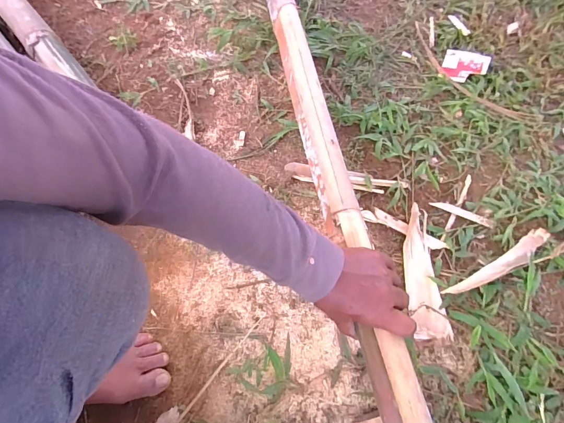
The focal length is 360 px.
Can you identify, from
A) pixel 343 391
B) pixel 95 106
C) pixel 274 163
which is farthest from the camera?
pixel 274 163

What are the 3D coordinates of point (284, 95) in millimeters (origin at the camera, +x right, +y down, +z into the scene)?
(5, -242, 757)

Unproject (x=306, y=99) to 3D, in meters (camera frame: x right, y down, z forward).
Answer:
(0.041, -0.183, 0.596)

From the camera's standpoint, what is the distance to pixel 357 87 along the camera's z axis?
2.519ft

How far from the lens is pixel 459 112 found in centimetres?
74.9

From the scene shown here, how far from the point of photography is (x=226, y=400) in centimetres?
52.5

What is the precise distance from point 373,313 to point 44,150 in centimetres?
33.6

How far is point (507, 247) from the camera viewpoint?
63.9cm

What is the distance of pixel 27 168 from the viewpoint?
0.667 feet

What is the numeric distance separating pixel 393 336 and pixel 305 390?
0.657 ft

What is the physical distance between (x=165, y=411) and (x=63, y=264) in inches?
15.81

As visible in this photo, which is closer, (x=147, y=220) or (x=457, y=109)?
(x=147, y=220)

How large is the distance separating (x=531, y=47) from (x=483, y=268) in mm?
586

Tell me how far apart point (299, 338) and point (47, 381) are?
410 millimetres

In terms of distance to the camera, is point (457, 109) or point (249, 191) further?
point (457, 109)

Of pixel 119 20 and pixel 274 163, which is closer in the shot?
pixel 274 163

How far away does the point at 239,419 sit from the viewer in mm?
516

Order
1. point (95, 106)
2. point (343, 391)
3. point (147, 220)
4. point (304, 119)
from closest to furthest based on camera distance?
point (95, 106) < point (147, 220) < point (343, 391) < point (304, 119)

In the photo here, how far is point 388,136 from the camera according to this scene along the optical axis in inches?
28.03

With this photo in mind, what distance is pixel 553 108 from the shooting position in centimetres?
77.2

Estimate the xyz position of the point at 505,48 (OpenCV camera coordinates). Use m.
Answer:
(0.519, -0.379, 0.847)

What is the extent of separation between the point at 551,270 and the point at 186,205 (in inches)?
25.29

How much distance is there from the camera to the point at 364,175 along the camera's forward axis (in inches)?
26.96
